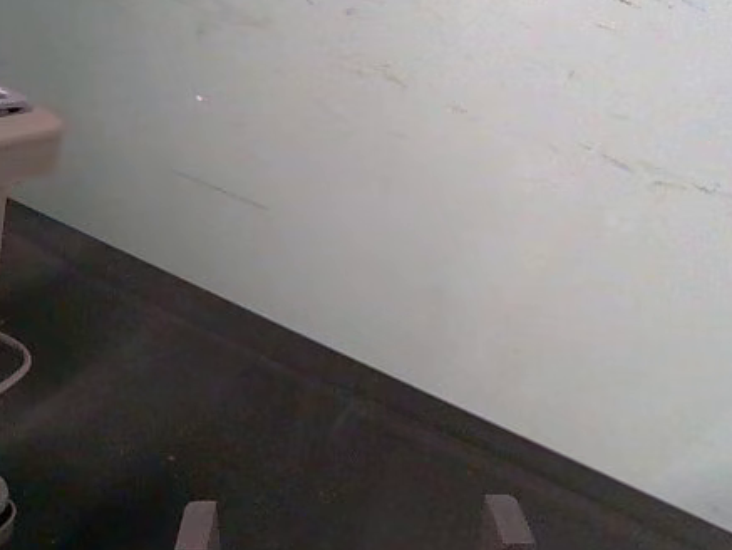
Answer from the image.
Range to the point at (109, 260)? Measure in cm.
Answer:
Looks like 42.6cm.
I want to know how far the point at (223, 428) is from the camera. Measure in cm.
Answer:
Its depth is about 32.9cm.
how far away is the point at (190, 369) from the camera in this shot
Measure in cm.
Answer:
Depth: 36.0cm.
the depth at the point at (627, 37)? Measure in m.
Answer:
0.595m, roughly.
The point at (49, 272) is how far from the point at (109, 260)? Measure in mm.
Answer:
I'd say 44mm.
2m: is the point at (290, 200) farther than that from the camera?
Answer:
No.
